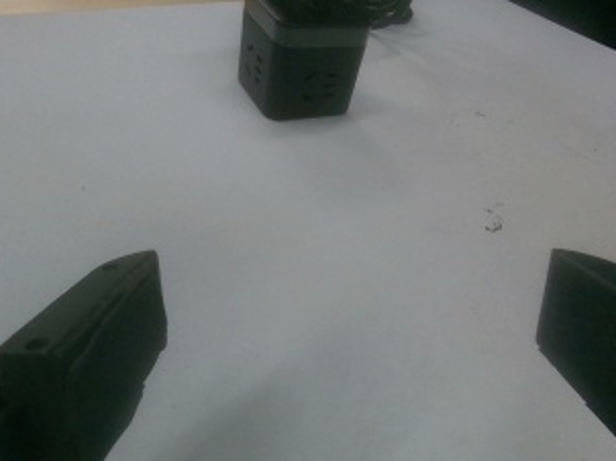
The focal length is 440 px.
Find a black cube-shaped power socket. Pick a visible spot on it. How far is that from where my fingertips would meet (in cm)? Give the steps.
Where the fingertips would meet: pixel (345, 272), depth ≈ 11.4 cm
Black cube-shaped power socket: pixel (302, 33), depth ≈ 23.0 cm
Forward = object depth - fingertip depth = 23.0 - 11.4 = 11.6 cm
Right of the fingertips ≈ -1.2 cm
Down from the fingertips ≈ -11.7 cm
Distance = √(forward² + right² + down²) = √(11.6² + (-1.2)² + (-11.7)²) = 16.5 cm
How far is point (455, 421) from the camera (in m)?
0.156
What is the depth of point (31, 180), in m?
0.194
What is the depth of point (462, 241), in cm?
22.3
